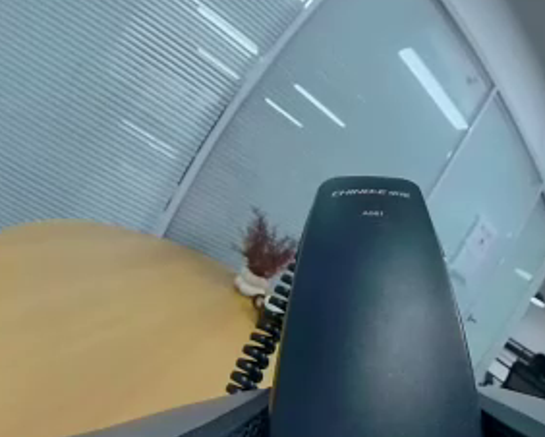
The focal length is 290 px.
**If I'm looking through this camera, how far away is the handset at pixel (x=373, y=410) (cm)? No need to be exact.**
7 centimetres

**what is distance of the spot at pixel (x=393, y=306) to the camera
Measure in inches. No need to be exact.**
3 inches

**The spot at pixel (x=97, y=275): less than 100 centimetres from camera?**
Yep

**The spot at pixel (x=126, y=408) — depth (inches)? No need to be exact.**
14 inches

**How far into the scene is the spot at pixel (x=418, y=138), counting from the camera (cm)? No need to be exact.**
132 centimetres

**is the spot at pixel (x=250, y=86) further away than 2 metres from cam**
Nope

